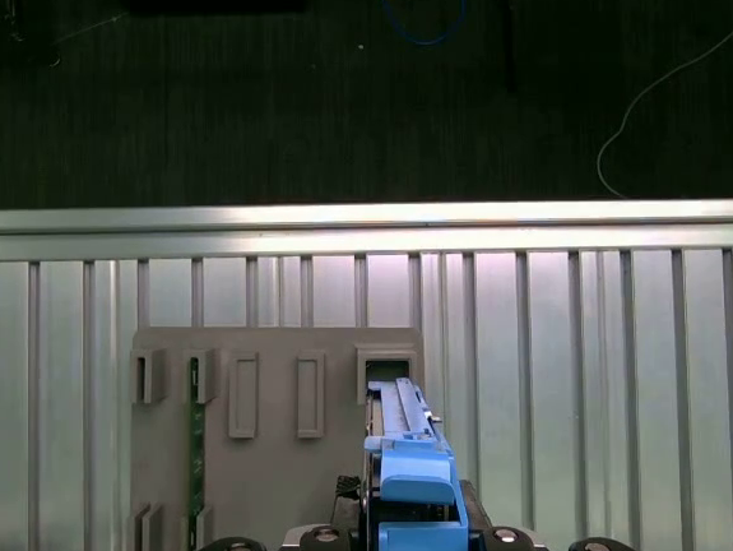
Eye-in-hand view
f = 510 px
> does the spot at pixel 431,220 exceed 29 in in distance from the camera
no
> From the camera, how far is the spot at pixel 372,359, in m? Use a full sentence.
From where the picture was taken, the spot at pixel 372,359 is about 0.331 m away.
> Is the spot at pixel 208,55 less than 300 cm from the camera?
yes
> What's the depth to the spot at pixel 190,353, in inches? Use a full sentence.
The camera sees the spot at pixel 190,353 at a depth of 13.3 in.
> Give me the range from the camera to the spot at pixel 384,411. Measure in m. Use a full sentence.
In camera coordinates, the spot at pixel 384,411 has a depth of 0.195 m.
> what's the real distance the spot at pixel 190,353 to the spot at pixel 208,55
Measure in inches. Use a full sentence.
Measured in 3D, the distance from the spot at pixel 190,353 to the spot at pixel 208,55 is 41.8 in.
